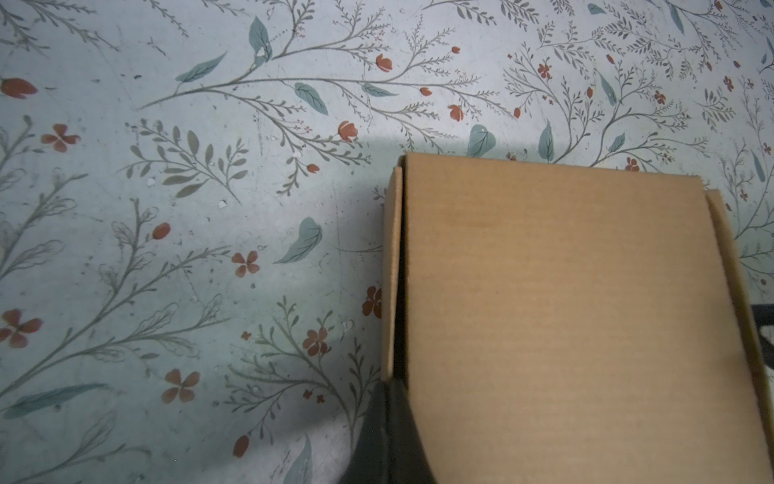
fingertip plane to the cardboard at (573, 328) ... 1.8 centimeters
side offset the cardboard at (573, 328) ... right: 7.4 centimeters
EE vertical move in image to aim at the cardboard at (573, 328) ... up
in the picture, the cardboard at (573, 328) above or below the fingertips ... above
